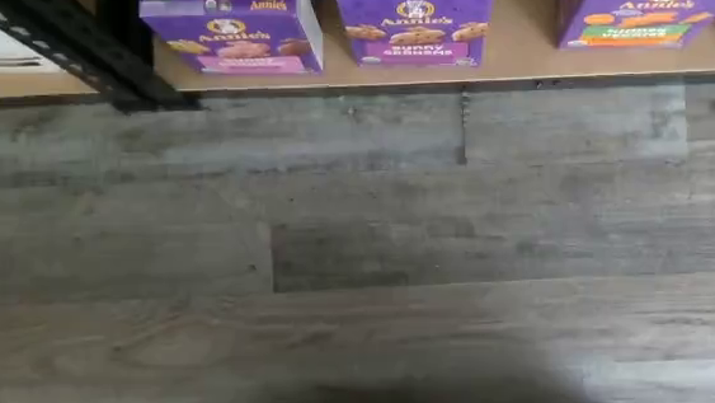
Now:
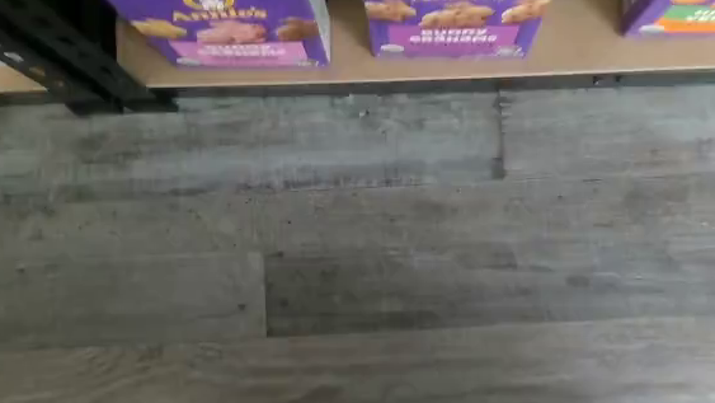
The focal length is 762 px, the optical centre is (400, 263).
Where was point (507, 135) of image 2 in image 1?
[468, 129]
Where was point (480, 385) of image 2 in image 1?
[444, 331]
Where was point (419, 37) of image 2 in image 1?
[391, 51]
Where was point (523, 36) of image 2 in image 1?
[473, 50]
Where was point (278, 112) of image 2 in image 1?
[282, 110]
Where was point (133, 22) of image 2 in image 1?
[169, 42]
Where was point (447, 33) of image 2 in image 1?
[412, 49]
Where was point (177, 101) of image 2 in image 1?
[201, 101]
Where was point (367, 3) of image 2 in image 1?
[347, 27]
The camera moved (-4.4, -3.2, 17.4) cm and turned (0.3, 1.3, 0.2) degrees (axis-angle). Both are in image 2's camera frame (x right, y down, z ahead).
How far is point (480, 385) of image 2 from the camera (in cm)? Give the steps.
Match in image 1: (444, 331)
Lens distortion: small
Without the rotation = (444, 331) rotated by (-0.3, -1.3, -0.2) degrees = (427, 335)
Disparity in x = 427 − 480 = -53 px
Pixels from centre = 427 − 400 = 27 px
Depth = (focal length × move right − pixels from centre × move ahead) / disparity = (762 × (-4.4) − 27 × 17.4) / (-53) = (-3352.8 − 469.8) / (-53) = -3822.6 / (-53) = 72.1 cm
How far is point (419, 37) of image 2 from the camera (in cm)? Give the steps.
Match in image 1: (391, 51)
Lens distortion: small
Without the rotation = (391, 51) rotated by (-0.3, -1.3, -0.2) degrees = (373, 55)
Disparity in x = 373 − 419 = -46 px
Pixels from centre = 373 − 400 = -27 px
Depth = (focal length × move right − pixels from centre × move ahead) / disparity = (762 × (-4.4) − (-27) × 17.4) / (-46) = (-3352.8 − (-469.8)) / (-46) = -2883 / (-46) = 62.7 cm
